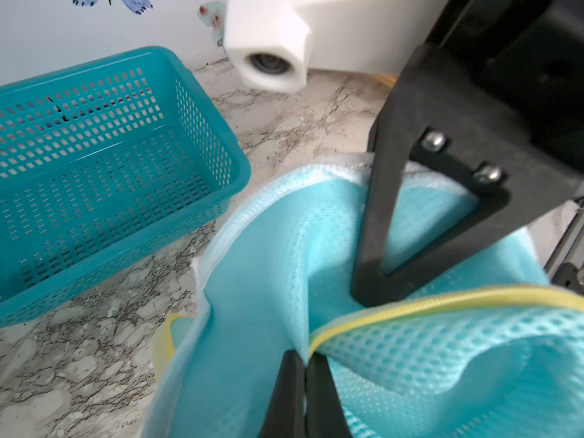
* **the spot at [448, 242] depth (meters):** 0.084
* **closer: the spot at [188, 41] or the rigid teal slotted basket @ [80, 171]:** rigid teal slotted basket @ [80, 171]
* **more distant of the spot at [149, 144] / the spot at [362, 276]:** spot at [149, 144]
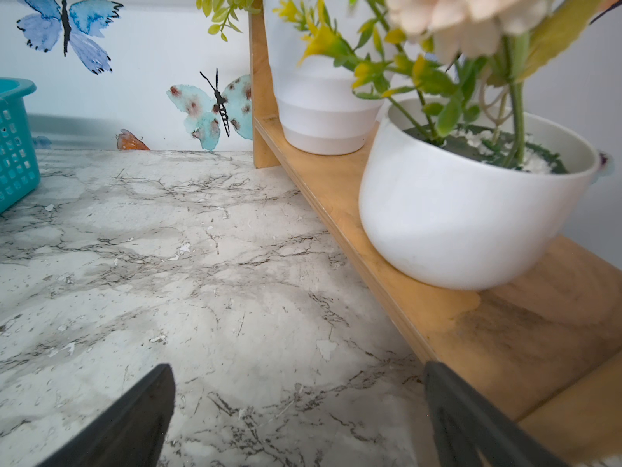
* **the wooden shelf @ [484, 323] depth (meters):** 0.141
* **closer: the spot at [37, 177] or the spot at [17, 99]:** spot at [17, 99]
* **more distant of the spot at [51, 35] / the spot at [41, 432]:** spot at [51, 35]
